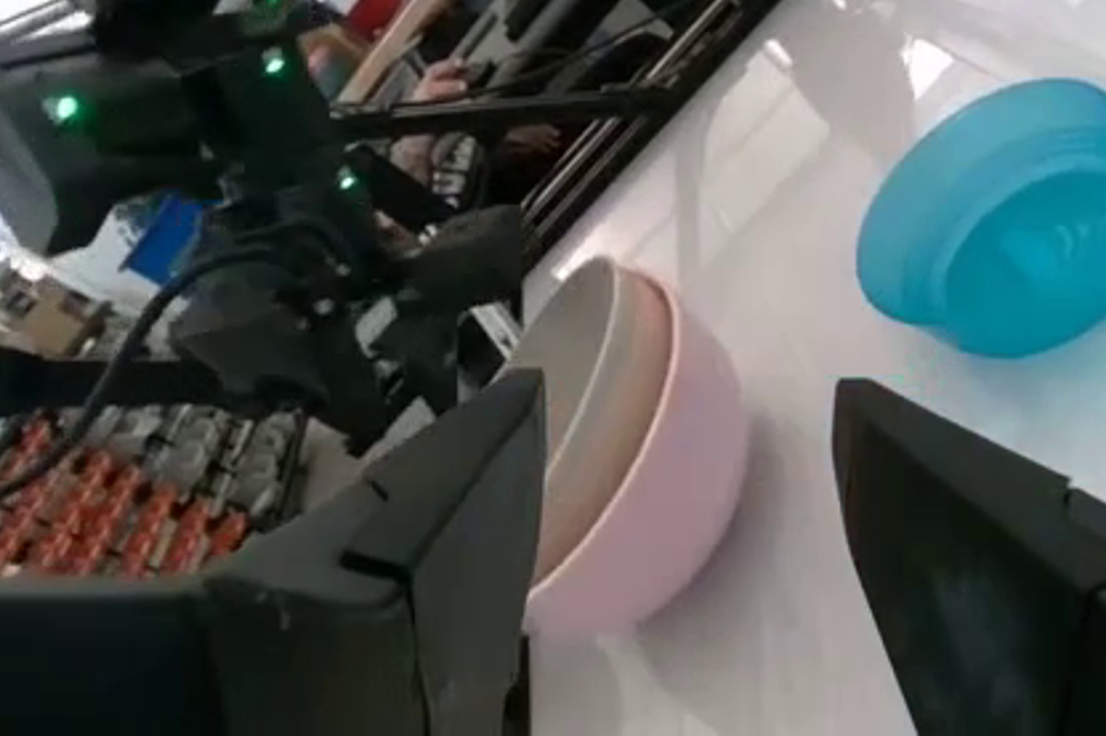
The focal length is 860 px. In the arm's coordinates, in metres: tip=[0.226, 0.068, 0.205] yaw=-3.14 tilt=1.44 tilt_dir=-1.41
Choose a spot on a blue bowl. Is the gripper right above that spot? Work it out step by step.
Blue bowl: pixel (1011, 229)
Going straight down, the gripper lands: below the picture
Offset right in the picture ≈ 0.024 m
Offset up in the picture ≈ 0.209 m
Picture right, in the arm's axes = (cos(yaw), sin(yaw)) = (cos(-3.14), sin(-3.14)) = (-1.000, -0.002)
Picture up, in the arm's axes = (-sin(yaw), cos(yaw)) = (0.002, -1.000)
Move = offset right × picture right + offset up × picture up = 0.024 × (-1.000, -0.002) + 0.209 × (0.002, -1.000) = (-0.024, -0.209) m
Target = tip + move = (0.226, 0.068) + (-0.024, -0.209) = (0.202, -0.141) m
Distance to move = √((-0.024)² + (-0.209)²) = 0.210 m
Lined up (within 0.02 m)? 0.210 ≥ 0.02, so no
